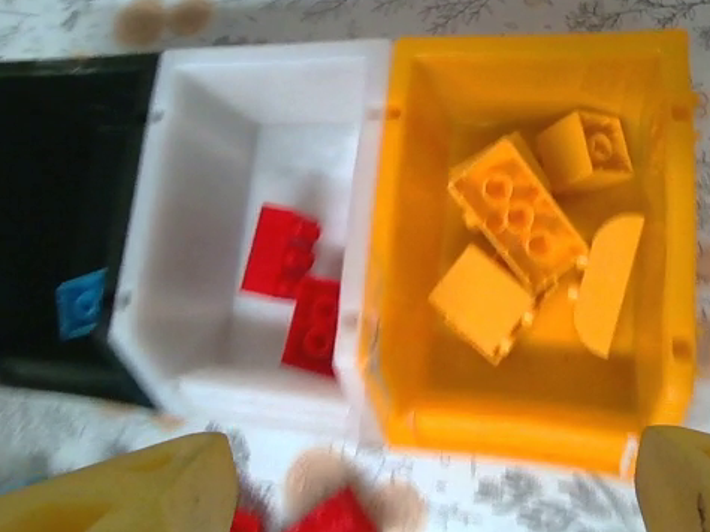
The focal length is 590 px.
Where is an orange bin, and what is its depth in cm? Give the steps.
Location: (559, 405)
Endpoints: (526, 36), (526, 458)
Size in the image = 458 - 36 = 422 px
Physical size ≈ 17.8 cm
Depth = focal length * physical size / size in the image = 590 * 17.8 / 422 = 24.9 cm
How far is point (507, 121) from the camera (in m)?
0.300
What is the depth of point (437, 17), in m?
0.340
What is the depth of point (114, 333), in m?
0.262
